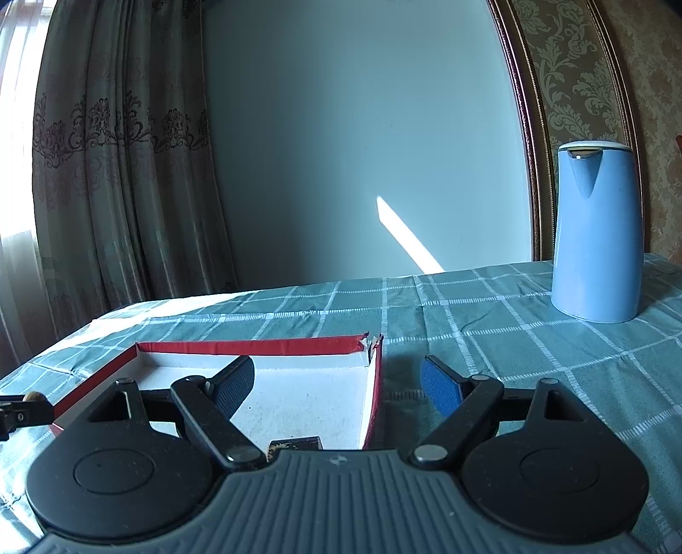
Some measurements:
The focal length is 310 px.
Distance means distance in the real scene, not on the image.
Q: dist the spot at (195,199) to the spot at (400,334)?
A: 116.3 centimeters.
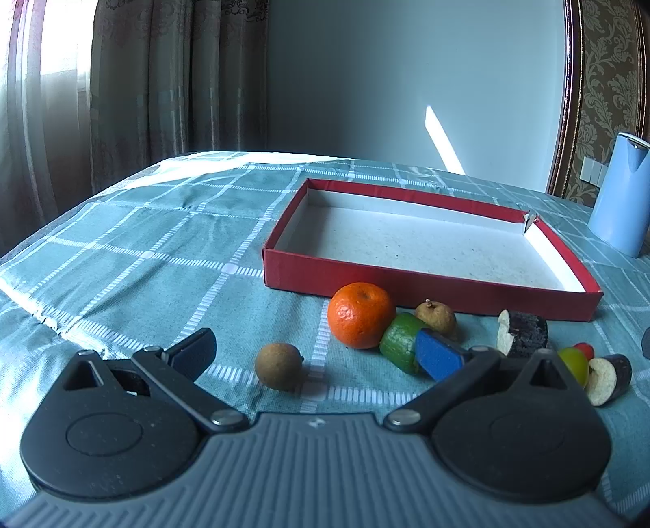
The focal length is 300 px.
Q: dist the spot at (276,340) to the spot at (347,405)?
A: 6.3 centimeters.
